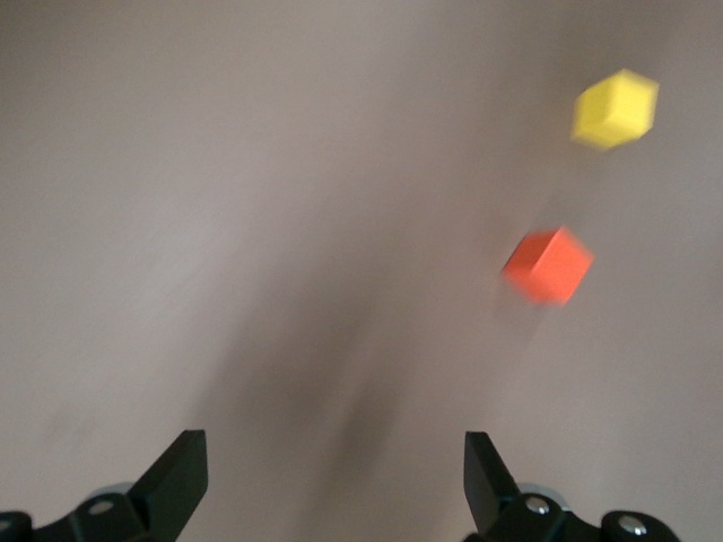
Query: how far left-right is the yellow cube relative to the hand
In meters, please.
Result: It comes to 0.26 m right.
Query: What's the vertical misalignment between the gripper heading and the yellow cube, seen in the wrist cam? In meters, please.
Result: You need 0.20 m up.
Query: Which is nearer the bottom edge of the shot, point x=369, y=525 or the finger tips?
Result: Point x=369, y=525 is nearer the bottom of the shot than the finger tips.
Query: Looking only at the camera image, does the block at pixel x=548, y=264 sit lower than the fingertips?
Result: No.
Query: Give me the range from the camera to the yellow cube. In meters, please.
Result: Roughly 0.43 m from the viewpoint.
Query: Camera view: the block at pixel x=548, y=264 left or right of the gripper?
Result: Should be right.
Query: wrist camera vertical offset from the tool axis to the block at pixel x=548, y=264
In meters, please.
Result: Target offset 0.05 m up.
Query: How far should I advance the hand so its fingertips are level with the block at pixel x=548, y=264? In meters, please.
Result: Approx. 0.24 m.
